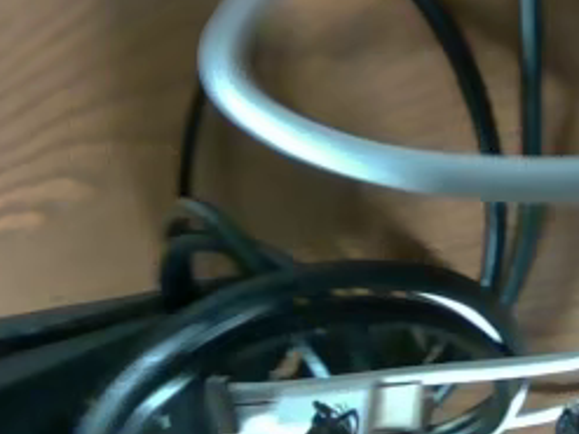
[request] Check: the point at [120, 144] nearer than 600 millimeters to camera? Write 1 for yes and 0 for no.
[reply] 1
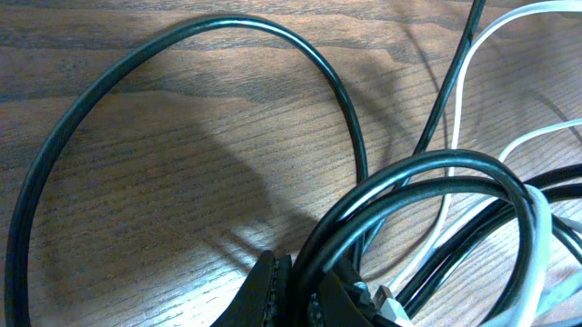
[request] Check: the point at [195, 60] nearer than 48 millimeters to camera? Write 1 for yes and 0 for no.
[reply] 0
